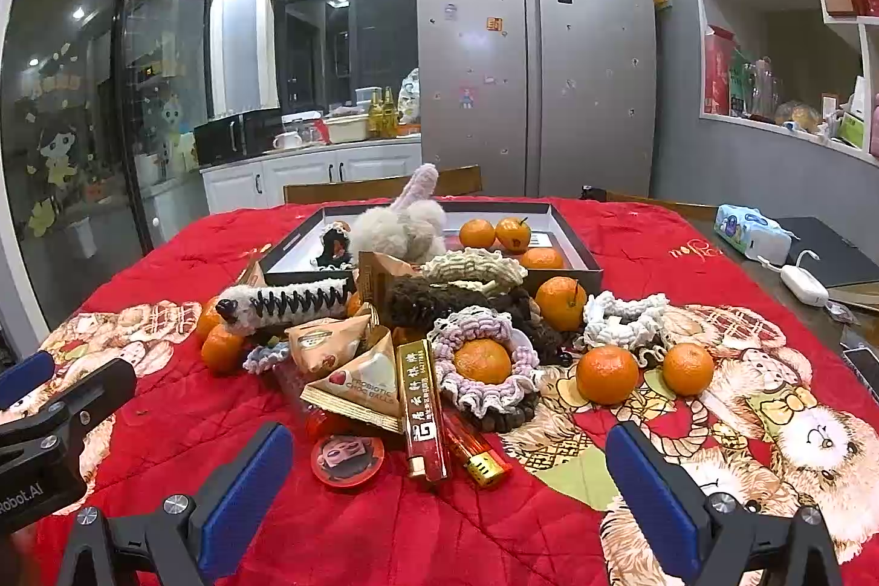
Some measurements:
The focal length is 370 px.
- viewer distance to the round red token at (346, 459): 17.1 centimetres
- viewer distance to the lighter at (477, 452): 17.1 centimetres
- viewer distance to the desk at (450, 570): 12.9 centimetres
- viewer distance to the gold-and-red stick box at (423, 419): 17.4 centimetres
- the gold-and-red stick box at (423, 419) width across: 1.9 centimetres
